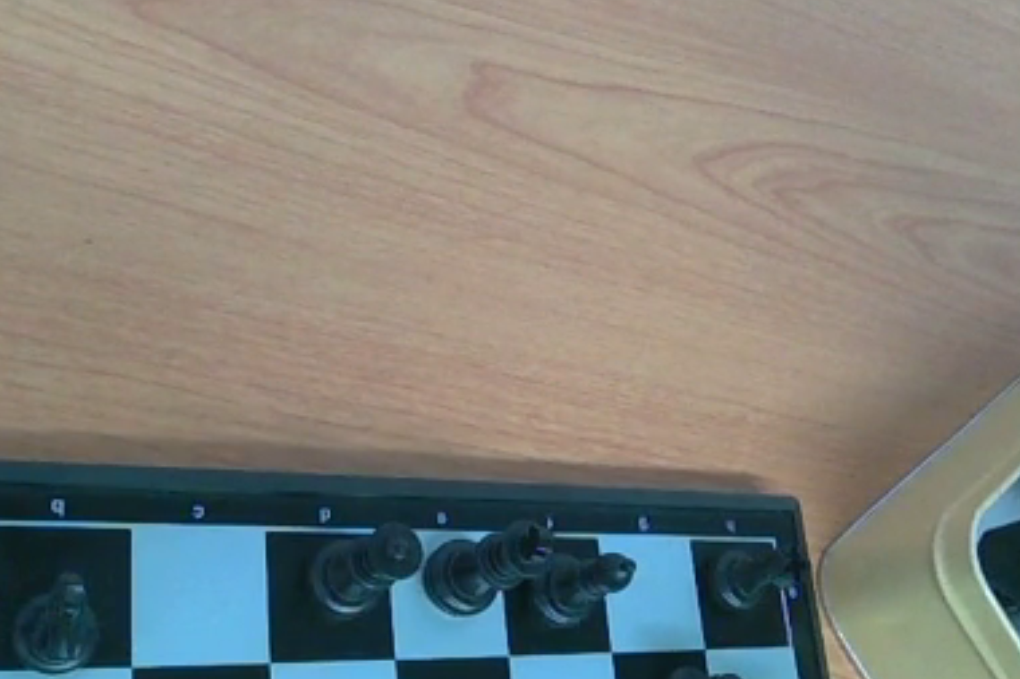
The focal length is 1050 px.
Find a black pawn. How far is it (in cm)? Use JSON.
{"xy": [55, 634], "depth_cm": 21.2}
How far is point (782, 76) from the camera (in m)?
0.407
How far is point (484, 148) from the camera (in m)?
0.337
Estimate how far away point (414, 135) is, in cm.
32.7
